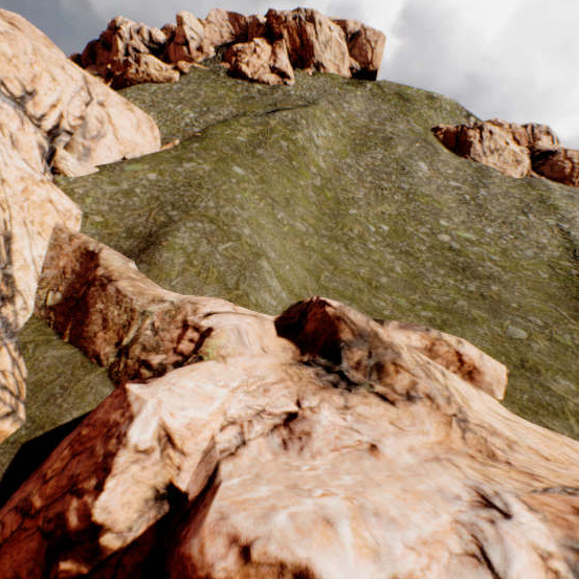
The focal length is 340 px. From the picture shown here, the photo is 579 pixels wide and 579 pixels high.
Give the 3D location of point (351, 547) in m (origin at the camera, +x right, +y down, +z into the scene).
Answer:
(0.98, 4.09, 5.25)

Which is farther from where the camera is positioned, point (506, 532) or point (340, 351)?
point (340, 351)

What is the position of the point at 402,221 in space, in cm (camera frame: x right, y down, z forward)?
(1135, -681, 3377)

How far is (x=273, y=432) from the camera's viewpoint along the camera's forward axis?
1032cm

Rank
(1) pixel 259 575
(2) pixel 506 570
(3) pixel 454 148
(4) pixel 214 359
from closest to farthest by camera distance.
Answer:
(1) pixel 259 575 → (2) pixel 506 570 → (4) pixel 214 359 → (3) pixel 454 148

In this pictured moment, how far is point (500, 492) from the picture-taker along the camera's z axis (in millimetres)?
7946

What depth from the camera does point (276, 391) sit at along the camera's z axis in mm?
12295

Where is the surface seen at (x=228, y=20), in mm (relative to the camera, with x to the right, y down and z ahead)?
(-12805, -56606, 71608)

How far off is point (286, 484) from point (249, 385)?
5.00 metres

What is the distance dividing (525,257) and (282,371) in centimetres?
2797

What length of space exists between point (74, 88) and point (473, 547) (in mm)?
31679

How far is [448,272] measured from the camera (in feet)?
89.3

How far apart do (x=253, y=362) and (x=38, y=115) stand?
68.4ft

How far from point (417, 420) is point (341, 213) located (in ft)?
78.6

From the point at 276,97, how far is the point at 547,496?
6458 centimetres

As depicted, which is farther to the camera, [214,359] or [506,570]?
[214,359]

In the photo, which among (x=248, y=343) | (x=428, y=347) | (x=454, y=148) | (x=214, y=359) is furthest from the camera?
(x=454, y=148)

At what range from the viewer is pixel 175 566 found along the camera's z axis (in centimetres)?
544

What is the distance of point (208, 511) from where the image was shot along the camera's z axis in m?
6.33

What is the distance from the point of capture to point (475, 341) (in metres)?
20.4

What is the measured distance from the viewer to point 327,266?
24.7 meters

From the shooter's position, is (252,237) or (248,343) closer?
(248,343)

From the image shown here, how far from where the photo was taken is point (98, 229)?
20.8m
